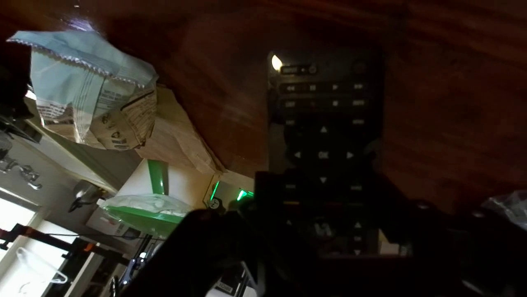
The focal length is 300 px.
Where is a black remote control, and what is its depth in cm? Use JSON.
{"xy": [324, 83], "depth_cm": 15.1}
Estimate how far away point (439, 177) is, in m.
0.225
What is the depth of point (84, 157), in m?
1.651
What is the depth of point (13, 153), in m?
1.806
